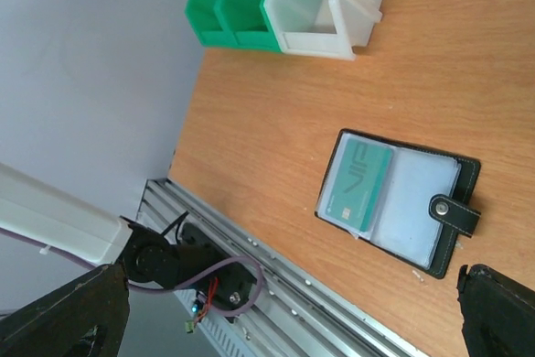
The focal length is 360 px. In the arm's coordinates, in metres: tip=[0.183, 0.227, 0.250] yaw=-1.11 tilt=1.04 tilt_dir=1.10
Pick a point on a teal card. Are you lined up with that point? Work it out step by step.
Teal card: pixel (364, 163)
Spot straight below the gripper: (533, 277)
Error right in the picture ≈ -0.127 m
Error up in the picture ≈ 0.109 m
Picture right, in the arm's axes = (cos(yaw), sin(yaw)) = (cos(-1.11), sin(-1.11)) = (0.445, -0.896)
Picture up, in the arm's axes = (-sin(yaw), cos(yaw)) = (0.896, 0.445)
Move = error right × picture right + error up × picture up = -0.127 × (0.445, -0.896) + 0.109 × (0.896, 0.445) = (0.041, 0.162) m
Target = tip + move = (0.183, 0.227) + (0.041, 0.162) = (0.224, 0.389) m
Length of the move = √(0.041² + 0.162²) = 0.167 m
Lined up (within 0.02 m)? 0.167 ≥ 0.02, so no
